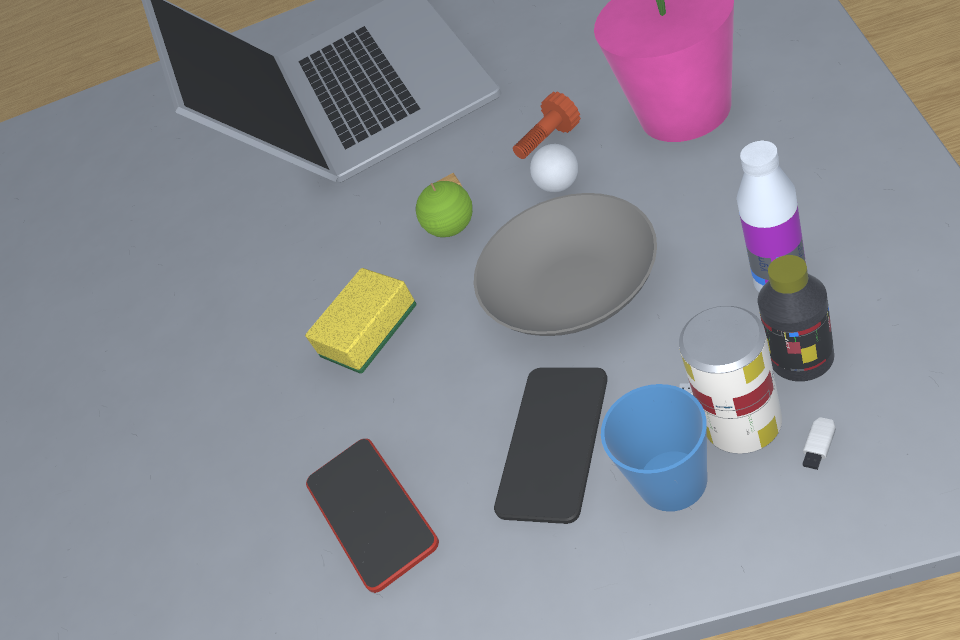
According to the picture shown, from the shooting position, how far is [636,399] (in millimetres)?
829

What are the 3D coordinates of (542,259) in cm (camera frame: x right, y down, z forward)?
(6.6, -6.4, 106.8)

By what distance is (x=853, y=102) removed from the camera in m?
1.07

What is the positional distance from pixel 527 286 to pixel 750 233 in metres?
0.25

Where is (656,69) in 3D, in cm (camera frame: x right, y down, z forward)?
(18.0, -25.5, 103.2)

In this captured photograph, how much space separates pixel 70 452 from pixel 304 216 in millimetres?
389

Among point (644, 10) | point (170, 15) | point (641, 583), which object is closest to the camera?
point (641, 583)

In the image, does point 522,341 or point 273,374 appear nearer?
point 522,341

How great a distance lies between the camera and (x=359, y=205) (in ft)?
4.07

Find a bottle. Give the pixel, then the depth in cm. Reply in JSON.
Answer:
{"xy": [796, 320], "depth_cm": 81.6}

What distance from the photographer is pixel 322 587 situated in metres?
0.90

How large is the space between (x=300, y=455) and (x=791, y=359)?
0.48 meters

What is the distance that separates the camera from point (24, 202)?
4.980ft

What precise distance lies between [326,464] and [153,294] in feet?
1.38

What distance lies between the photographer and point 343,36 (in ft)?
4.91

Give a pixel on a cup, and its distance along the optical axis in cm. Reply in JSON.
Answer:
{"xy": [659, 442], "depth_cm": 86.1}

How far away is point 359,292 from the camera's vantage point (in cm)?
107.9

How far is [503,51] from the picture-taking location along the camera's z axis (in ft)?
4.44
